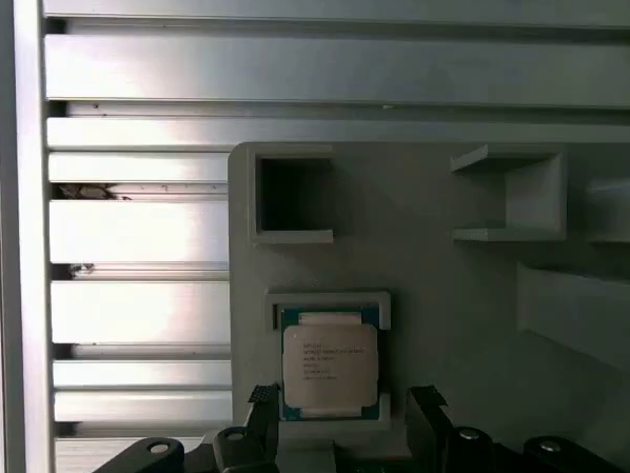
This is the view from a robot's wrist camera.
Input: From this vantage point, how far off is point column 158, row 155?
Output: 20.4 cm
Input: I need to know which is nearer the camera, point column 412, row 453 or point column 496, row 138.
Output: point column 412, row 453
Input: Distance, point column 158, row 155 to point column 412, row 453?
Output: 17.0 cm
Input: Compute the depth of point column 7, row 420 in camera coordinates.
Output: 20.4 cm
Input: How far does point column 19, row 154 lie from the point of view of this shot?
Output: 20.1 cm
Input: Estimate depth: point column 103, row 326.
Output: 20.6 cm
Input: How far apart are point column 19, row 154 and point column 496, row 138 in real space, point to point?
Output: 23.4 cm
